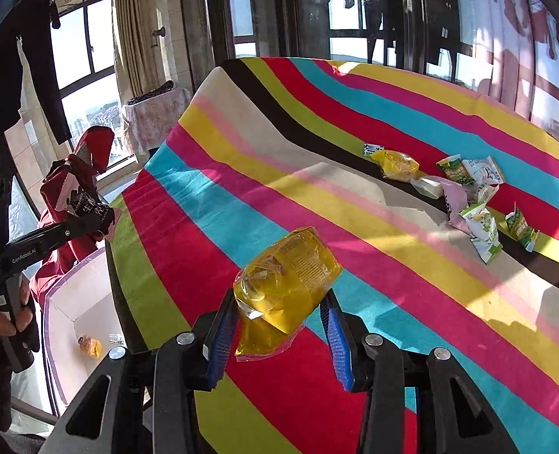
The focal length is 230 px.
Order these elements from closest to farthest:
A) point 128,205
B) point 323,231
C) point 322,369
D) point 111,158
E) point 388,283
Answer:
point 322,369
point 388,283
point 323,231
point 128,205
point 111,158

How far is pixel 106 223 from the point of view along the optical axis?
0.625ft

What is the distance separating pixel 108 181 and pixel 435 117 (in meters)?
2.86

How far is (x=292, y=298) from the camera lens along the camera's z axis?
0.10 m

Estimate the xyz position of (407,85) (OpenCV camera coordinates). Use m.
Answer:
(0.264, -0.297, 0.367)

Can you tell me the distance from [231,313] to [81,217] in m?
0.18

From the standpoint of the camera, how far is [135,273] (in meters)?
0.21

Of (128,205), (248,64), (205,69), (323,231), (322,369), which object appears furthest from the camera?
(205,69)

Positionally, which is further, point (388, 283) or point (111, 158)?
point (111, 158)

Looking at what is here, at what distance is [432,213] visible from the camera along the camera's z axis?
25.3 cm

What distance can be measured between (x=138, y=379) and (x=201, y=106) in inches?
16.52

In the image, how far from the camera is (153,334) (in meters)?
0.16

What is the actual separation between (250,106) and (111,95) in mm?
2452

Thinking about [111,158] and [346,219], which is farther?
[111,158]

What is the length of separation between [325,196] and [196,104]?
286mm

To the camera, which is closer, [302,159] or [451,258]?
[451,258]

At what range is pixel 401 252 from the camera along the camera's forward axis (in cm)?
20.9

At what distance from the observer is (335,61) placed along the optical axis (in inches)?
18.76

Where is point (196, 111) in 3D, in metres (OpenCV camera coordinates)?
(-0.148, -0.209, 0.366)

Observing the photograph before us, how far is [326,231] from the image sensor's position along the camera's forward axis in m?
0.24

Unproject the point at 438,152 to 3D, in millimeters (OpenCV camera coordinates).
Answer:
(280, -134, 329)

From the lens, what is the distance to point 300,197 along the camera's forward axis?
28.8cm

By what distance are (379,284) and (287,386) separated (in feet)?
0.37
